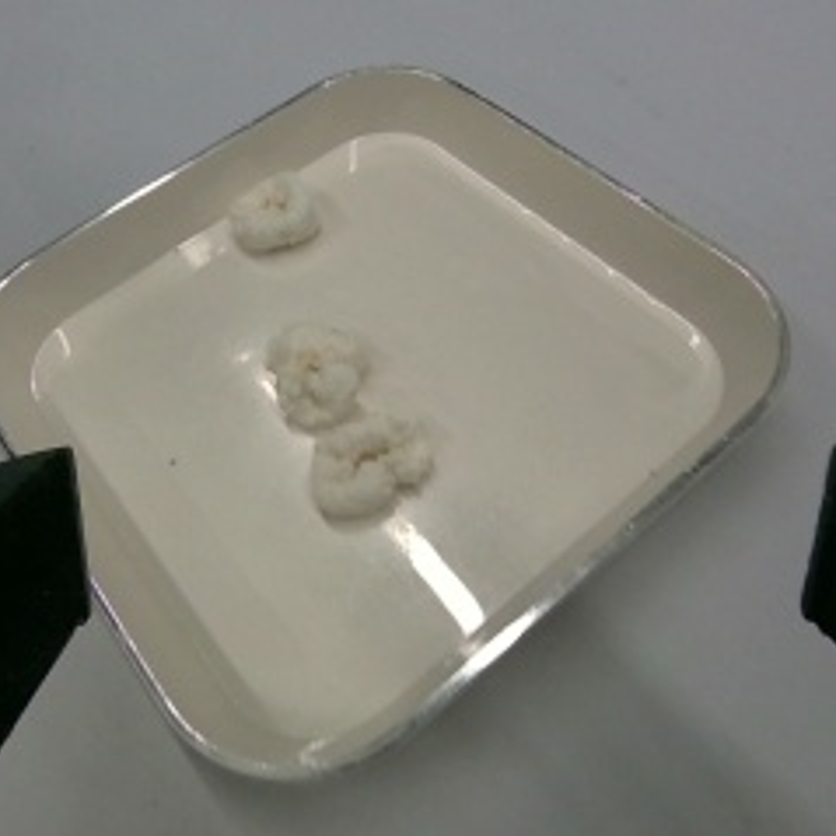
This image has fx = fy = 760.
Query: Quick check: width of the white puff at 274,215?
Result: Roughly 0.9 inches.
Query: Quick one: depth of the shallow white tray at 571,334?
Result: Roughly 7.2 inches.
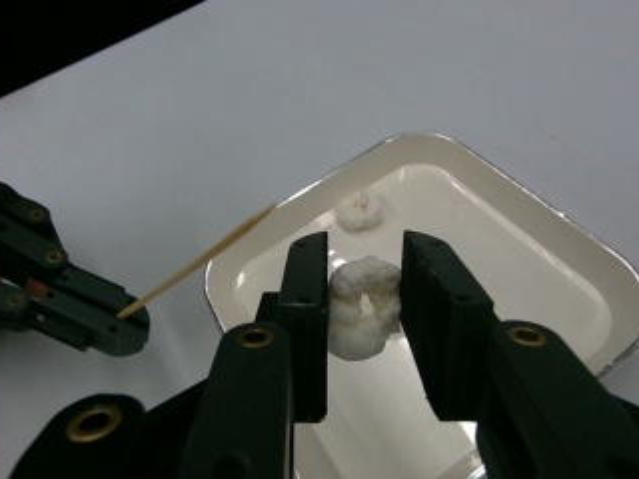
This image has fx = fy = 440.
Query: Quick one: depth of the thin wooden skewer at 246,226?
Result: Roughly 8.7 inches.
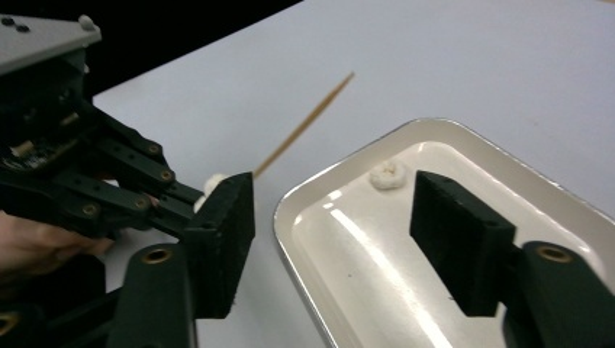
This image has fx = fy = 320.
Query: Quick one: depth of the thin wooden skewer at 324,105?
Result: Roughly 11.9 inches.
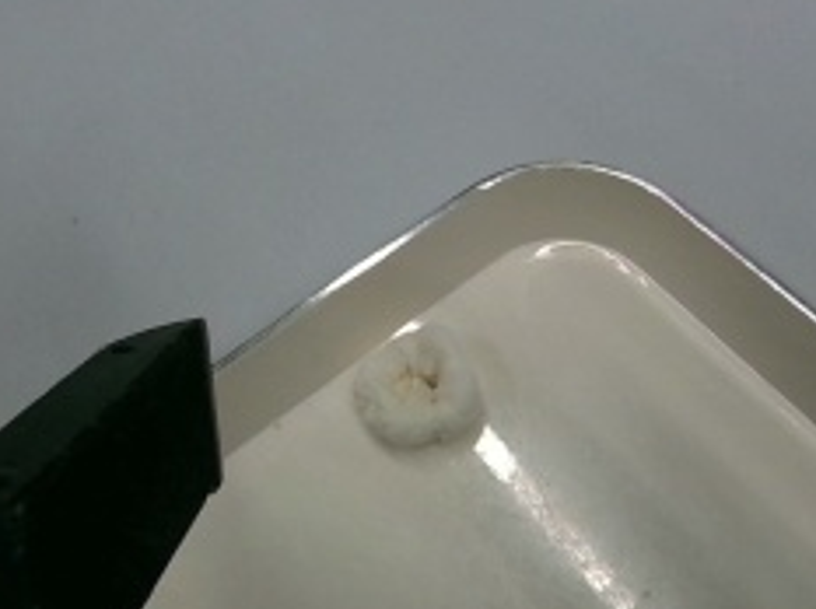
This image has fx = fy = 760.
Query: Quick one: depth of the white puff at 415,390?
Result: Roughly 5.7 inches.
